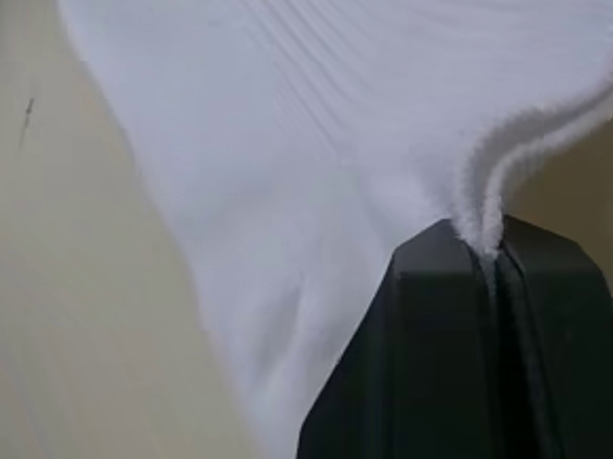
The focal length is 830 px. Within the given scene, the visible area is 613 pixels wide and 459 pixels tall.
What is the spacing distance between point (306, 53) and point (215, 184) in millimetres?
31

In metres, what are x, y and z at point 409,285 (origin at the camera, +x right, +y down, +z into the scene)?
(0.009, 0.005, 0.074)

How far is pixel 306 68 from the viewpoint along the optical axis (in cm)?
15.3

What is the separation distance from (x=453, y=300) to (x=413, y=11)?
0.265ft

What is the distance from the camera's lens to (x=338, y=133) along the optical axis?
5.44 inches

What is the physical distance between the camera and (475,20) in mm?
127

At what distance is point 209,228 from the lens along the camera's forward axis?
161mm

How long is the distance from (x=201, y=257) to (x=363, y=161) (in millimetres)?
45

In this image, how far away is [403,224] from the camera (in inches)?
4.44

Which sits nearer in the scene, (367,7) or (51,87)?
(367,7)

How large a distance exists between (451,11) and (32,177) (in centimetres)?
14.7

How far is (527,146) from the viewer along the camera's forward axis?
105mm

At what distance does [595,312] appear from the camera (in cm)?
7.0

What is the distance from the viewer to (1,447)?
0.20 meters

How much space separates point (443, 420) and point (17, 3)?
25.7 centimetres

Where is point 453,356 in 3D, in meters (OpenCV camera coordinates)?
(0.012, 0.010, 0.067)

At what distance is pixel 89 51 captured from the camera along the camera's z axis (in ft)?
0.72

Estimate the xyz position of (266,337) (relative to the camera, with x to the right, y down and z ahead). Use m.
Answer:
(-0.006, 0.017, 0.136)

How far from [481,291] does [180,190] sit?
108mm
